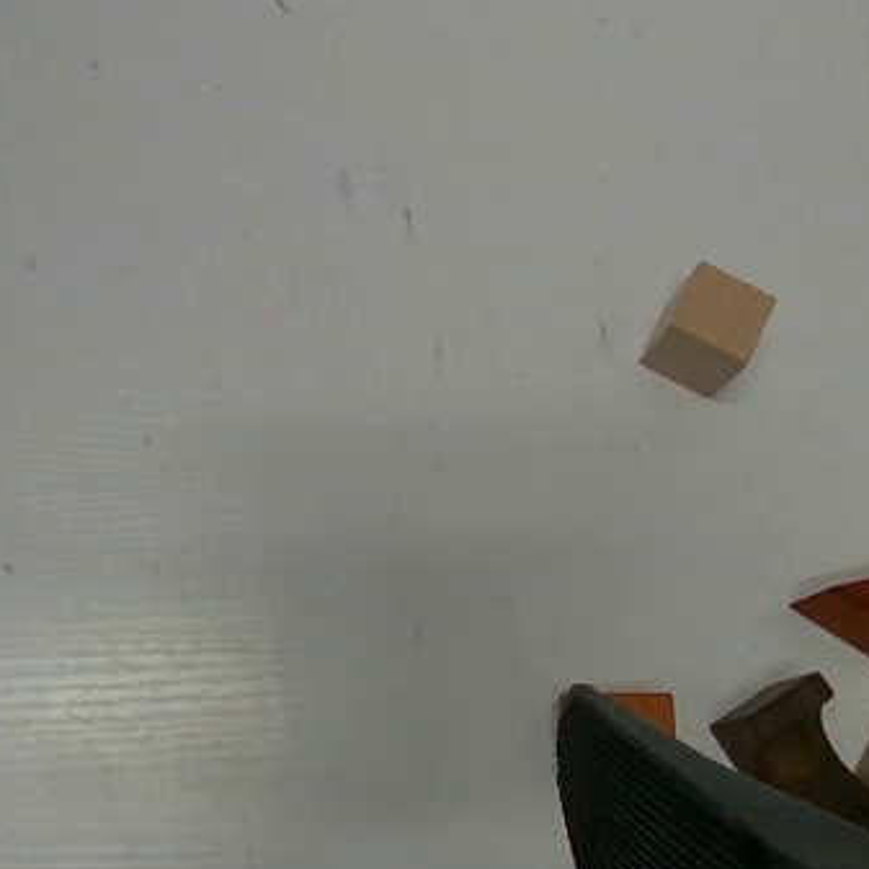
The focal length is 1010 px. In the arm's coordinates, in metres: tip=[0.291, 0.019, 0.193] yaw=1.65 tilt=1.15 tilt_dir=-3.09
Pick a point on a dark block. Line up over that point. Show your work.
Dark block: at (810, 743)
Spot straight below the gripper: (253, 790)
Gap right in the picture ~ 0.185 m
Gap up in the picture ~ 0.016 m
Picture right, in the arm's axes = (cos(yaw), sin(yaw)) = (cos(1.65), sin(1.65)) = (-0.079, 0.997)
Picture up, in the arm's axes = (-sin(yaw), cos(yaw)) = (-0.997, -0.079)
Move = gap right * picture right + gap up * picture up = 0.185 * (-0.079, 0.997) + 0.016 * (-0.997, -0.079) = (-0.031, 0.183) m
Goal = tip + move = (0.291, 0.019) + (-0.031, 0.183) = (0.260, 0.202) m
Length of the move = sqrt((-0.031)**2 + 0.183**2) = 0.186 m
Lined up before moving (within 0.02 m)? 0.186 >= 0.02, so no
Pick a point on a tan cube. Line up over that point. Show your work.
Tan cube: at (707, 328)
Spot straight below the gripper: (253, 790)
Gap right in the picture ~ 0.154 m
Gap up in the picture ~ 0.157 m
Picture right, in the arm's axes = (cos(yaw), sin(yaw)) = (cos(1.65), sin(1.65)) = (-0.079, 0.997)
Picture up, in the arm's axes = (-sin(yaw), cos(yaw)) = (-0.997, -0.079)
Move = gap right * picture right + gap up * picture up = 0.154 * (-0.079, 0.997) + 0.157 * (-0.997, -0.079) = (-0.169, 0.141) m
Goal = tip + move = (0.291, 0.019) + (-0.169, 0.141) = (0.122, 0.160) m
Length of the move = sqrt((-0.169)**2 + 0.141**2) = 0.220 m
Lined up before moving (within 0.02 m)? 0.220 >= 0.02, so no
